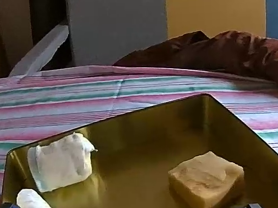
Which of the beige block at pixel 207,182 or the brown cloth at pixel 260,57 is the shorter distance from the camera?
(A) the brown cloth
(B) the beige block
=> (B)
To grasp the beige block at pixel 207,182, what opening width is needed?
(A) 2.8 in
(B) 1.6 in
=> (A)
